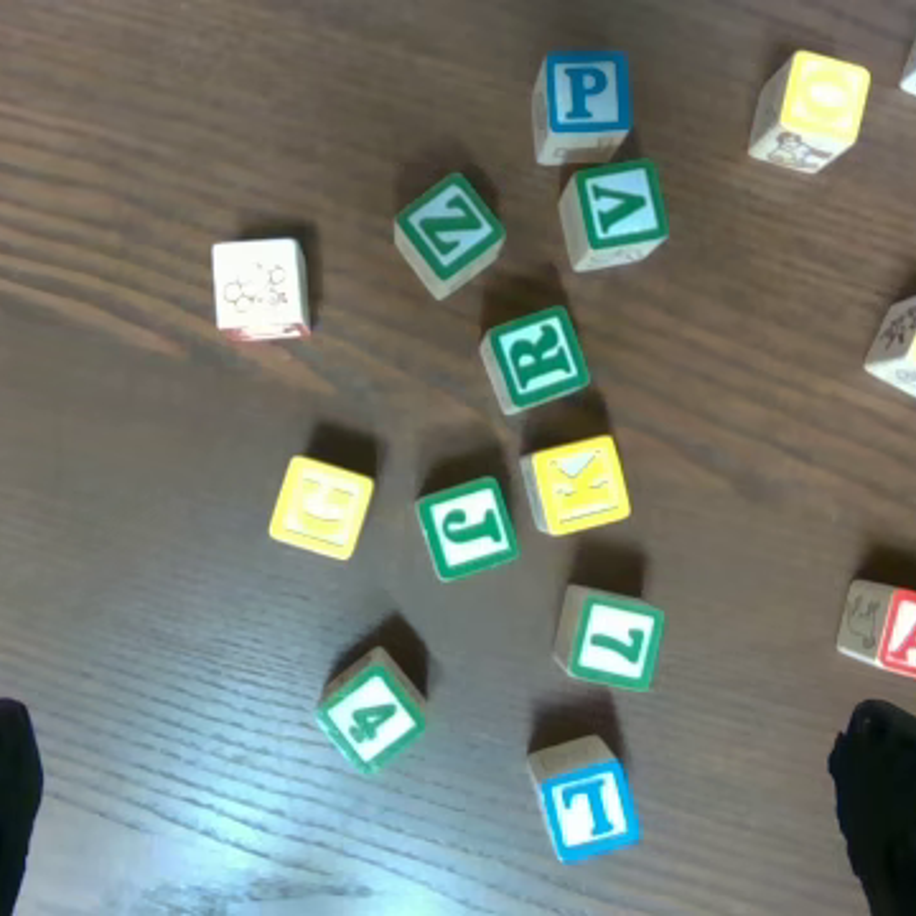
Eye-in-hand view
how far ahead of the gripper tips is the cube seen at [581, 779] along its axis
Answer in centimeters. Answer in a sentence.
Only counting the approach direction, the cube seen at [581, 779] is forward of the fingertip plane by 14.0 cm.
Compute the distance along the gripper's forward axis from the finger tips to the wooden block seen at [370, 703]. Answer in centimeters. Answer in a sentence.
The along-axis distance from the fingertips to the wooden block seen at [370, 703] works out to 15.0 cm.
What's the horizontal offset of the wooden block seen at [370, 703] from the tool tip in this view (centimeters)? Answer in a sentence.
I need to move sideways to line up with the wooden block seen at [370, 703], and the move is 2.0 cm to the left.
To point the jaws dead-on at the cube seen at [581, 779], how much should they move horizontally and vertically in the gripper's frame (centimeters)? Answer in a sentence.
To center the cube seen at [581, 779] on the tool axis, the gripper moves 5.3 cm to the right and 15.6 cm down.
